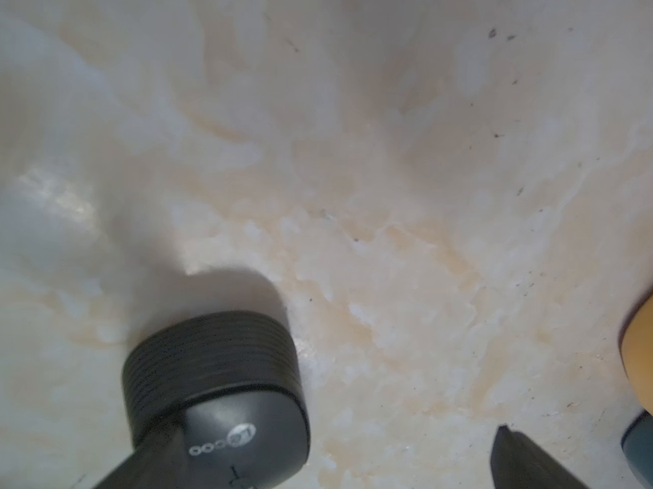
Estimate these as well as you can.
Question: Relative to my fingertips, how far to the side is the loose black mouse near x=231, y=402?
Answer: left: 1.1 in

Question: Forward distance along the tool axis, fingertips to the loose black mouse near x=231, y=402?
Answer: 0.4 in

